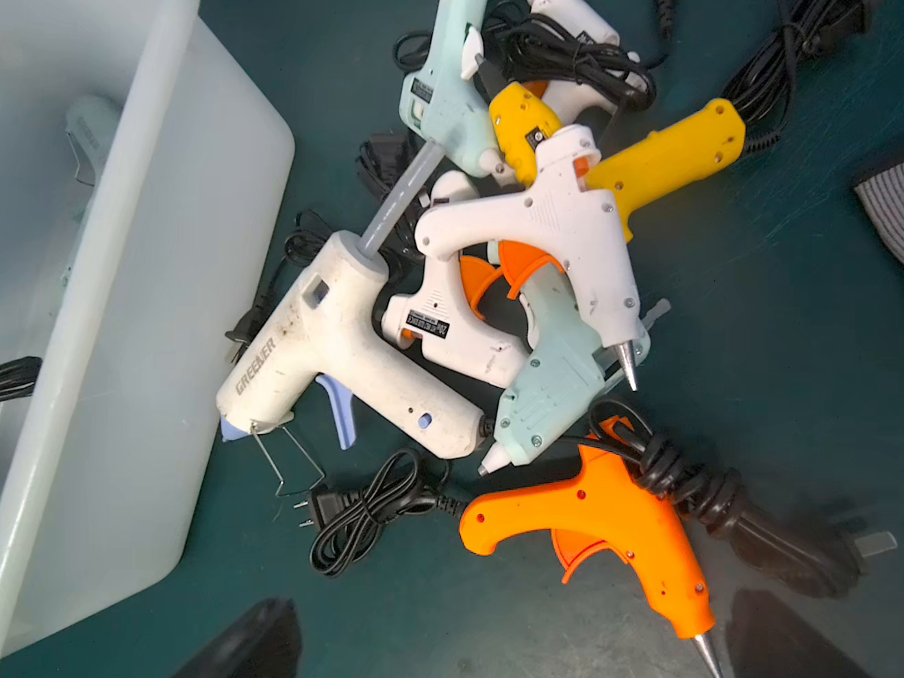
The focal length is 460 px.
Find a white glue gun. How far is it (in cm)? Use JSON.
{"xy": [315, 335], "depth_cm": 28.0}
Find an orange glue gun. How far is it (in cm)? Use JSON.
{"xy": [598, 513], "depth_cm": 24.3}
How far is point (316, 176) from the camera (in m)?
0.356
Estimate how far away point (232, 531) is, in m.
0.329
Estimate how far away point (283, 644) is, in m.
0.093
